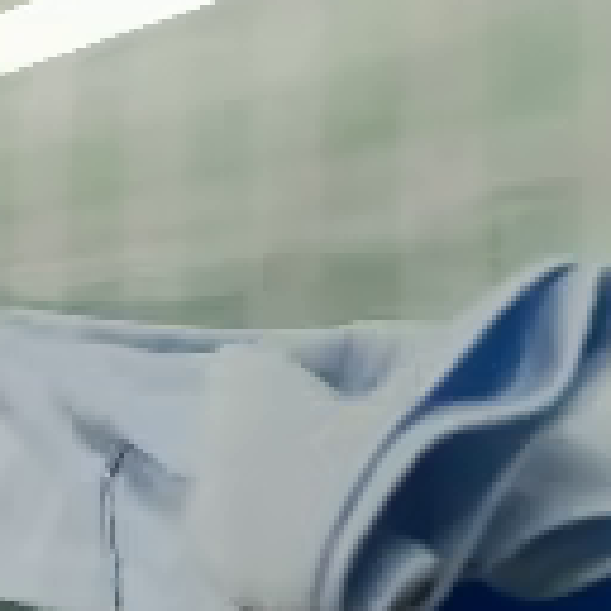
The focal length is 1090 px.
Operator: Is the point at x=570, y=250 or the point at x=83, y=307 the nearer one?
Robot: the point at x=570, y=250
Operator: Estimate the distance from the camera to the point at x=260, y=274.
Robot: 49.8 cm
Operator: Range to the point at x=474, y=198?
Robot: 44.1 cm
Operator: Which is the more distant of the point at x=336, y=202 and the point at x=21, y=264?
Robot: the point at x=21, y=264
